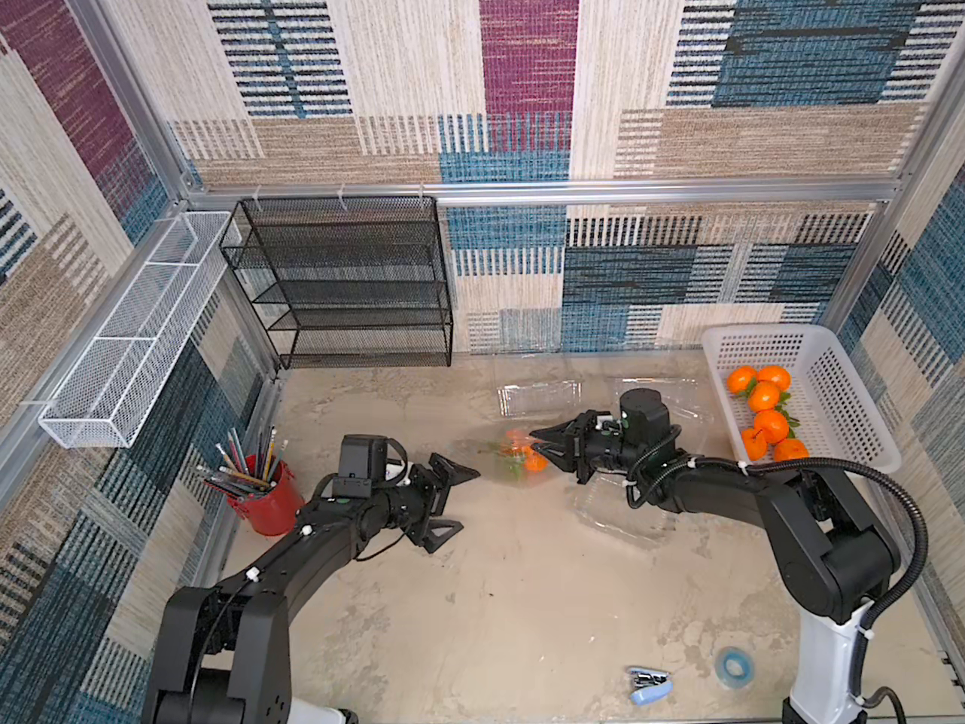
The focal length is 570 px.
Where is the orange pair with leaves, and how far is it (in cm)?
(743, 379), 110.9 cm
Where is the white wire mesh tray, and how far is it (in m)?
(108, 397), 0.717 m
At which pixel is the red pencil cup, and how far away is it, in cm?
(261, 484), 93.1 cm
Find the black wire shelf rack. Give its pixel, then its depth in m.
(340, 282), 1.125 m
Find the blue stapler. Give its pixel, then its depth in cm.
(649, 686), 79.9 cm
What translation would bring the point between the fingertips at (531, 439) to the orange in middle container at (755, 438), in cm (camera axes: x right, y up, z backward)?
40.3, -0.4, -10.9
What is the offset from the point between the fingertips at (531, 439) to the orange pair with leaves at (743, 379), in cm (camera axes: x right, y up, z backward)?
41.3, 10.8, -19.2
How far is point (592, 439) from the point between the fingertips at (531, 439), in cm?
11.1
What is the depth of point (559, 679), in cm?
82.6
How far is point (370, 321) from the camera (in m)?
1.182
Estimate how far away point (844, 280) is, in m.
1.110
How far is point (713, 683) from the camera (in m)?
0.821
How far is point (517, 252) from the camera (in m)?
1.083
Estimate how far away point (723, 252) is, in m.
1.090
